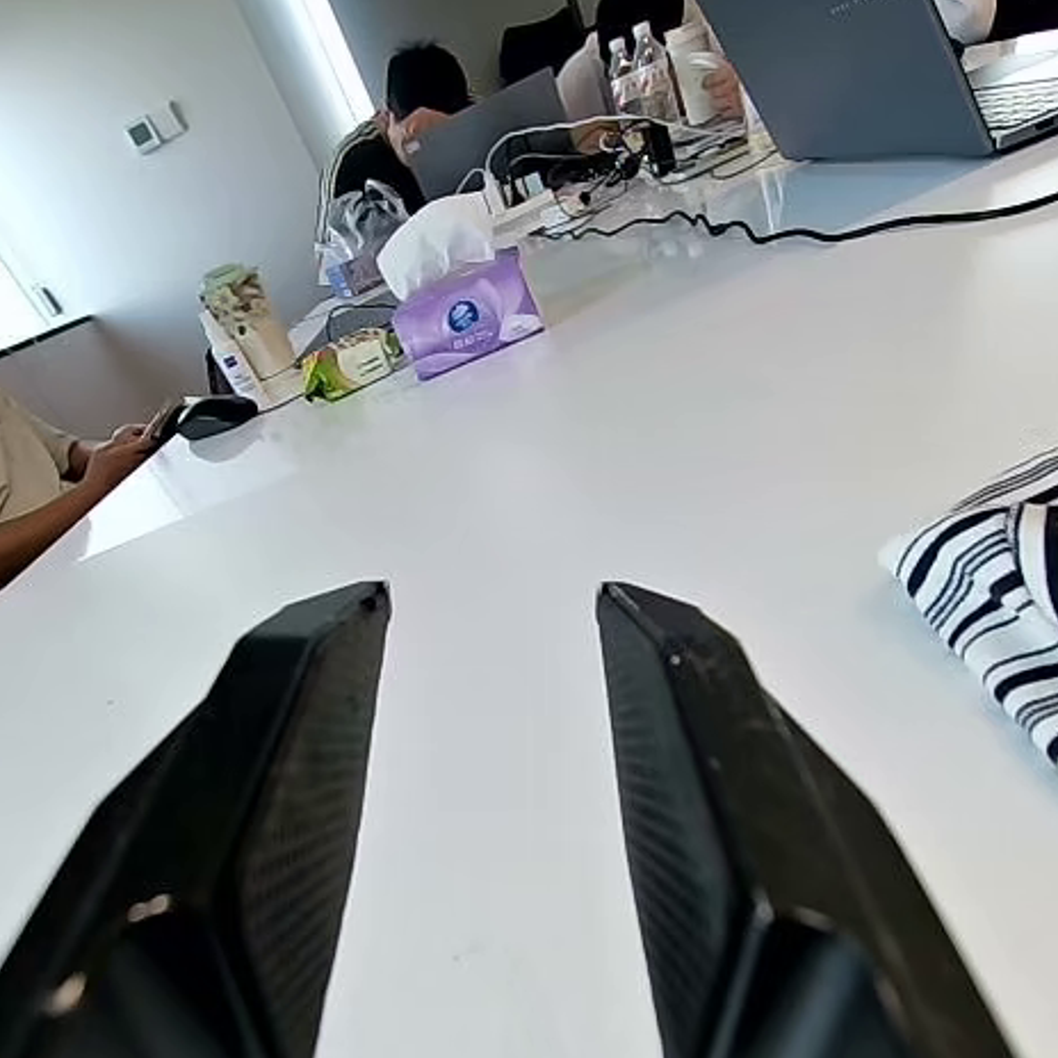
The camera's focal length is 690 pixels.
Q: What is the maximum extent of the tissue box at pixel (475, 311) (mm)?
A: The span of the tissue box at pixel (475, 311) along its longest direction is 112 millimeters.
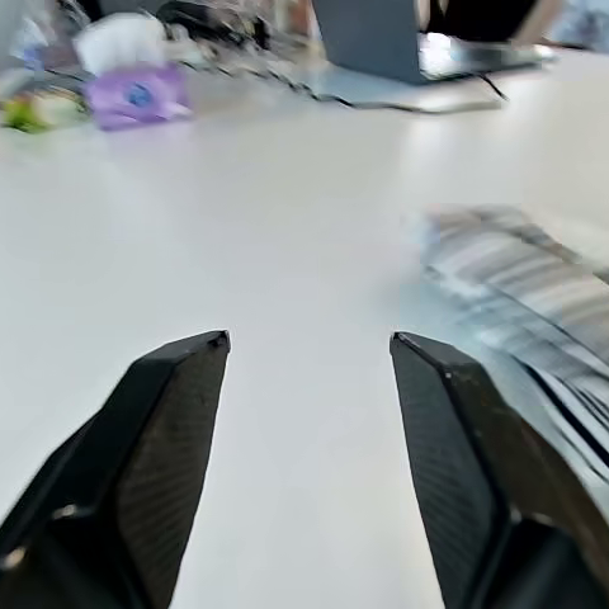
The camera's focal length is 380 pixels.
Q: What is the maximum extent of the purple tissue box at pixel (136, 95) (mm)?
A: The span of the purple tissue box at pixel (136, 95) along its longest direction is 125 millimeters.
